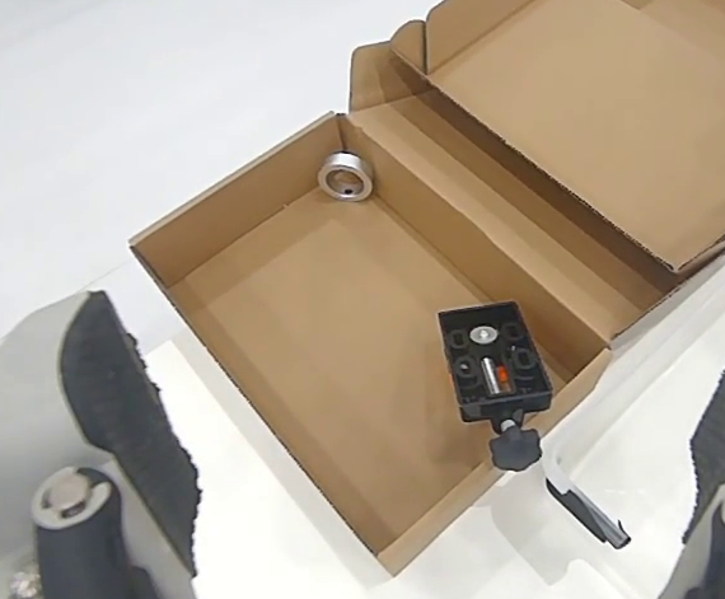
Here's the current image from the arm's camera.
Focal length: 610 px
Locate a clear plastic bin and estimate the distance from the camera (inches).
This photo doesn't show any clear plastic bin.
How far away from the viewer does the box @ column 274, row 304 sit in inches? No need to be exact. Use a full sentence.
From the look of it, the box @ column 274, row 304 is 21 inches from the camera.
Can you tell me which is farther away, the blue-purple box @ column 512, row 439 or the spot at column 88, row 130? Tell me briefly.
I can't see the blue-purple box here.
